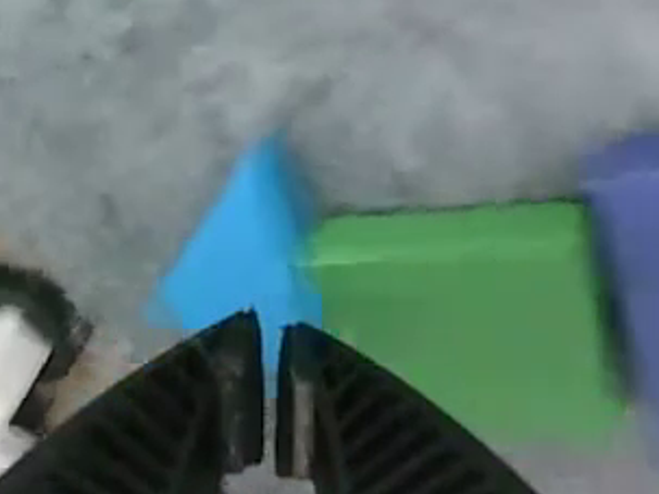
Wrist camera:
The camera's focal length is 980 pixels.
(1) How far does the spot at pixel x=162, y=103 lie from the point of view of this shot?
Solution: 12.1 cm.
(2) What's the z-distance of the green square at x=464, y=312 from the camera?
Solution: 13.2 cm.
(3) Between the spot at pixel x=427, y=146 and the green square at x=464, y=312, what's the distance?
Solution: 2.7 cm.
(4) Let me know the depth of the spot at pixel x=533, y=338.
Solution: 13.2 cm.
